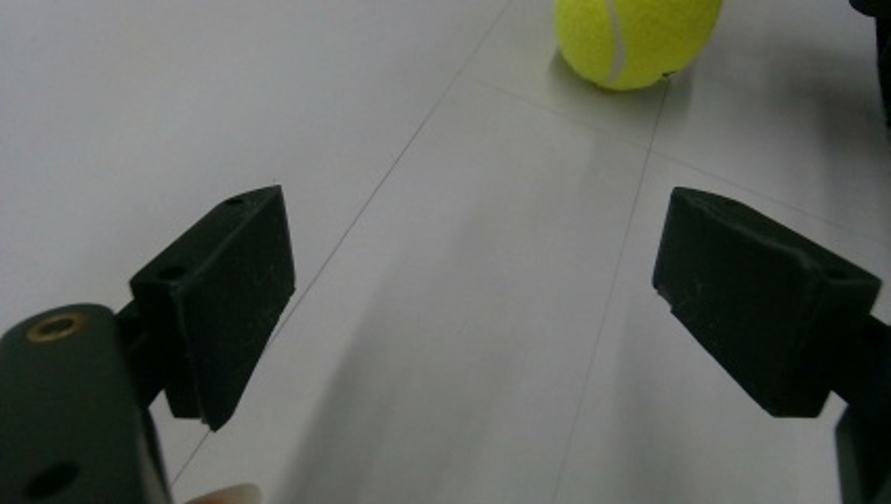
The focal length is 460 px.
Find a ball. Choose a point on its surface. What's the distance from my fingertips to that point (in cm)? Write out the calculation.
Where the fingertips would meet: at (465, 232), depth ≈ 10.8 cm
Ball: at (637, 38), depth ≈ 17.7 cm
Forward = object depth - fingertip depth = 17.7 - 10.8 = 6.9 cm
Right of the fingertips ≈ 7.0 cm
Down from the fingertips ≈ -7.9 cm
Straight-line distance = sqrt(forward^2 + right^2 + down^2) = sqrt(6.9^2 + 7.0^2 + (-7.9)^2) = 12.6 cm
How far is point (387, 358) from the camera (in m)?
0.14
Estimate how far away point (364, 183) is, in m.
0.17
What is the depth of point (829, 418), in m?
0.14
